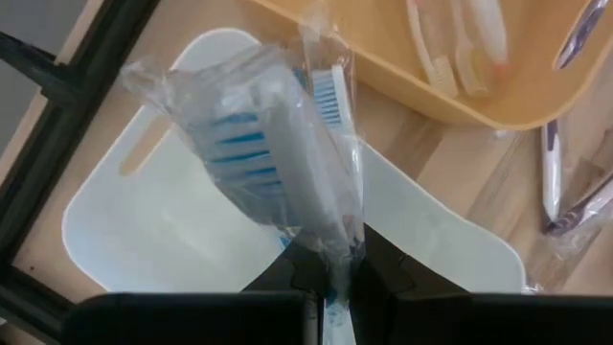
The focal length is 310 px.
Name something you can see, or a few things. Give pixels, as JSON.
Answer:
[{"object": "wrapped blue-and-white toothbrush", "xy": [273, 158]}]

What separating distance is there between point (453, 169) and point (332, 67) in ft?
0.42

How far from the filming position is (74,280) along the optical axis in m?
0.23

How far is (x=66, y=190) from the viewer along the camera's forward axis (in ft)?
0.75

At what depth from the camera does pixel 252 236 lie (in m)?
0.22

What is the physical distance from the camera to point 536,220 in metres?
0.22

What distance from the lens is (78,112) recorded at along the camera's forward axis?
21.5 cm

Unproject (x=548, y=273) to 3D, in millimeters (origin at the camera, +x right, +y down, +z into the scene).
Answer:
(171, 70, 219)

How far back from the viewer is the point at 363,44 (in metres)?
0.21

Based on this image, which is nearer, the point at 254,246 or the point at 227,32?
the point at 227,32

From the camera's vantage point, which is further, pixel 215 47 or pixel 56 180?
pixel 56 180

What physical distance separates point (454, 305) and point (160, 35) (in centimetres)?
25.0

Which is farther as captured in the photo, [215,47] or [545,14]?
[545,14]

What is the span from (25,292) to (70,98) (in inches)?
5.78

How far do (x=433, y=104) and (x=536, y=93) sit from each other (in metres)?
0.05

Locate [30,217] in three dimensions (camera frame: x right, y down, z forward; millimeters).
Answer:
(-206, 31, 227)

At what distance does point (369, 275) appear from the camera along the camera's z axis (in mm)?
70

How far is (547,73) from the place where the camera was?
0.16m
